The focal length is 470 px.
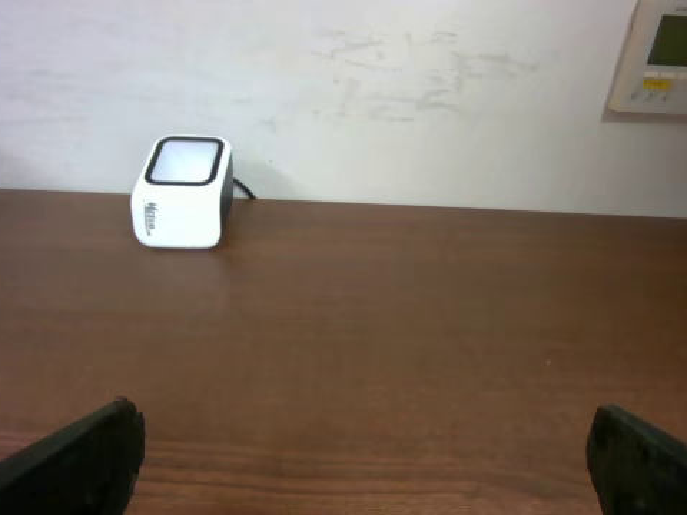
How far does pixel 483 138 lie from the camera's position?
581 millimetres

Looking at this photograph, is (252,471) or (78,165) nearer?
(252,471)

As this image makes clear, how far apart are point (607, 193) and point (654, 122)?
103mm

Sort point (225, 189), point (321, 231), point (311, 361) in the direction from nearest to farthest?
point (311, 361) → point (225, 189) → point (321, 231)

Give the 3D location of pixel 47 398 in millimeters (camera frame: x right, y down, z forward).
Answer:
(-198, 95, 319)

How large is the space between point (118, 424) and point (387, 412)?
250mm

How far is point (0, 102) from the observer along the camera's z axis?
0.58 m

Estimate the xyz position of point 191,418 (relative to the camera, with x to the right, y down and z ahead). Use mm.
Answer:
(-99, 105, 307)

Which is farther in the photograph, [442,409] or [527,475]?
[442,409]

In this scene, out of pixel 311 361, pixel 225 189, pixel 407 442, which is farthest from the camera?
pixel 225 189

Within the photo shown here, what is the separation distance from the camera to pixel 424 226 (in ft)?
1.89

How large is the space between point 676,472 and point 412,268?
42.1 centimetres

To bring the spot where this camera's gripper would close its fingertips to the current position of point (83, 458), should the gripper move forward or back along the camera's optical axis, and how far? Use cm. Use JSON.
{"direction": "back", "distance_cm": 1.7}

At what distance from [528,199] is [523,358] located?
0.32 m

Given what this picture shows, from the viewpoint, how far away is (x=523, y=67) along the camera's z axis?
536 millimetres

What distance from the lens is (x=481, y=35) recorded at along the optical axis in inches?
20.49

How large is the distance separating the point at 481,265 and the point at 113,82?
1.583ft

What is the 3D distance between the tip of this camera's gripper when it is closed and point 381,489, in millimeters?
199

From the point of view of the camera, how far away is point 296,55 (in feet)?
1.78

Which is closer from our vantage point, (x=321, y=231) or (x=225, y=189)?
(x=225, y=189)

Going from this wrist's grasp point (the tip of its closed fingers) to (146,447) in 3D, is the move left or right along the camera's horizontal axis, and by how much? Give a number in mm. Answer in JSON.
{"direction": "left", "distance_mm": 123}

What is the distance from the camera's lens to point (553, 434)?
302 mm

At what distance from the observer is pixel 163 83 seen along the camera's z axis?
564 millimetres

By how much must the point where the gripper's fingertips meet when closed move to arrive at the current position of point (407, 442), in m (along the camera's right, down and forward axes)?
(0.037, 0.084, 0.200)

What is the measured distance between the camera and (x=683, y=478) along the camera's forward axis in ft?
0.21

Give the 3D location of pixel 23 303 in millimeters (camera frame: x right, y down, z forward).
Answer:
(-275, 40, 410)

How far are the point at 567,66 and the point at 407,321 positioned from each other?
1.221 feet
